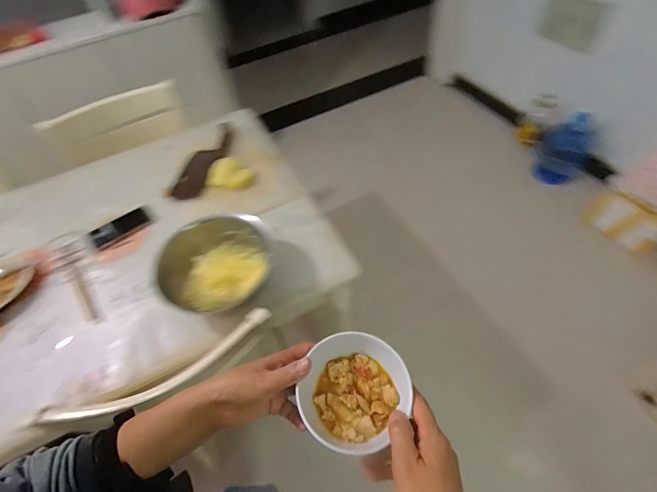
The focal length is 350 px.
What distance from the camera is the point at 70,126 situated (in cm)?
98.8

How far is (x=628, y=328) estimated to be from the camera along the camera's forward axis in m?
1.189

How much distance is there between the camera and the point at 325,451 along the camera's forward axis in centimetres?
127.0

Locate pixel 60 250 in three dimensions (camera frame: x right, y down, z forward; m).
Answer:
(-0.652, 0.010, 0.858)

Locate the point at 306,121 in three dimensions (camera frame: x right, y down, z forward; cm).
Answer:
(-14.4, -83.5, 236.1)

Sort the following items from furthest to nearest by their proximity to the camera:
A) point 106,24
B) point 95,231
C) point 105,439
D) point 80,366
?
point 106,24, point 95,231, point 80,366, point 105,439

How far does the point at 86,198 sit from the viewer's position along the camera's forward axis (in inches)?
38.05

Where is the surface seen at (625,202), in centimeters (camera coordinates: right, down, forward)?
(134.8, -19.8, 161.2)

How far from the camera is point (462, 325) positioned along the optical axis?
141.2 cm

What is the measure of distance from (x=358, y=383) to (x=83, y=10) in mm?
1425

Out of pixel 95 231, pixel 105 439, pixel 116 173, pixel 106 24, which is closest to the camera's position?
pixel 105 439

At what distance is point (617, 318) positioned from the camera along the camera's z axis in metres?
1.213

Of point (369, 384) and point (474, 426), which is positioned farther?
point (474, 426)

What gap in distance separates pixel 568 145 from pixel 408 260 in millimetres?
1082

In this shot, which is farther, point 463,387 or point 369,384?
point 463,387

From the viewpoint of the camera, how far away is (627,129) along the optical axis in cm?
156.5

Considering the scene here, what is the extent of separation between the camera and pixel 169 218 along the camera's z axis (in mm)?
922

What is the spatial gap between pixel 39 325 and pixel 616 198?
2.177m

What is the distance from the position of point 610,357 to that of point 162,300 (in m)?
1.386

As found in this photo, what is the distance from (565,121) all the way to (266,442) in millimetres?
1996

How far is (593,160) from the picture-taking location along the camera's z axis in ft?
5.650

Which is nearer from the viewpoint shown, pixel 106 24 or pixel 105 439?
pixel 105 439

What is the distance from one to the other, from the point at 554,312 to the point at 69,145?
1.696 metres
